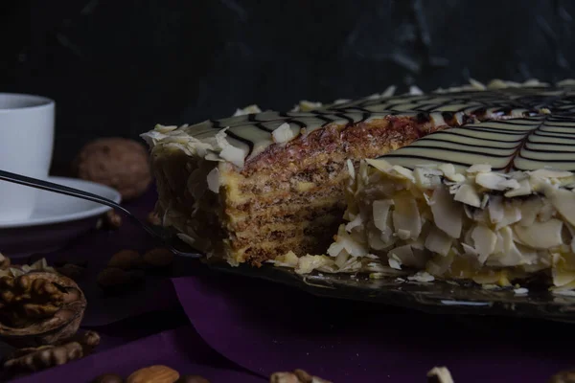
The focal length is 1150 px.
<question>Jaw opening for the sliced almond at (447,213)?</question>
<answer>9 millimetres</answer>
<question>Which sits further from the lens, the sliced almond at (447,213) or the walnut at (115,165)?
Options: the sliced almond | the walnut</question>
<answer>the walnut</answer>
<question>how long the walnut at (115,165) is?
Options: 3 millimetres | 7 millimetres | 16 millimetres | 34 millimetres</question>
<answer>34 millimetres</answer>
